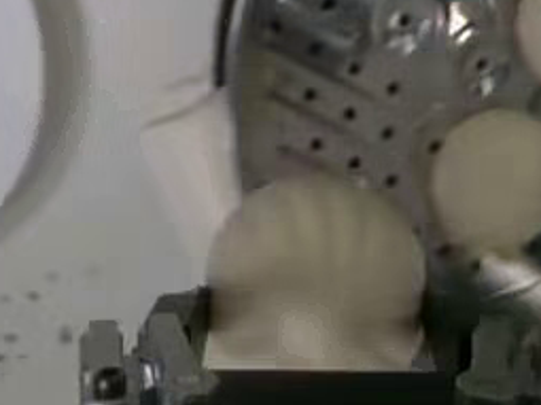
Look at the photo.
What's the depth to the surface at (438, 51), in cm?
37.1cm, roughly.
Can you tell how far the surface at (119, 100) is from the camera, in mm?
It's roughly 499mm from the lens.
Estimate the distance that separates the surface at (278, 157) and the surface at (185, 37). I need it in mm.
Just about 158mm.
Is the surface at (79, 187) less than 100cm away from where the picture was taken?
Yes.
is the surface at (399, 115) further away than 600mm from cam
No.
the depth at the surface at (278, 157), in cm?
Roughly 38.0cm from the viewpoint.
